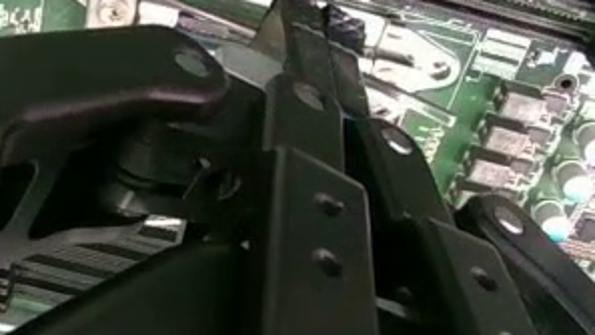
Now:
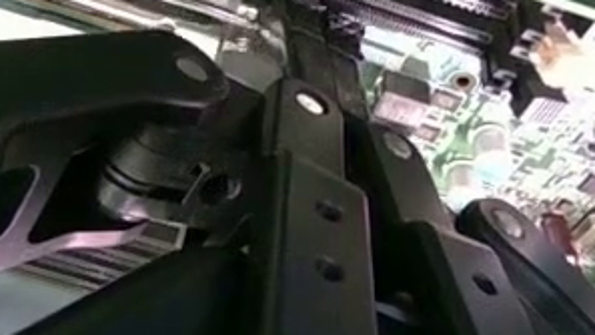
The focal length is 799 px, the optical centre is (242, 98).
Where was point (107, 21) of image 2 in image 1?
hidden
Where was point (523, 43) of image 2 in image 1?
out of view
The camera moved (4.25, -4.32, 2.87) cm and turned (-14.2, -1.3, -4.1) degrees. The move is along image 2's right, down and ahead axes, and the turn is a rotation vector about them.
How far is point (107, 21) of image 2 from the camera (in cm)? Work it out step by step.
Match in image 1: hidden, so can't triangulate
Depth by eye ≈ 15.9 cm
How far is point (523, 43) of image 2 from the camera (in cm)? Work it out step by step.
Match in image 1: out of view, so can't triangulate
Depth by eye ≈ 13.8 cm
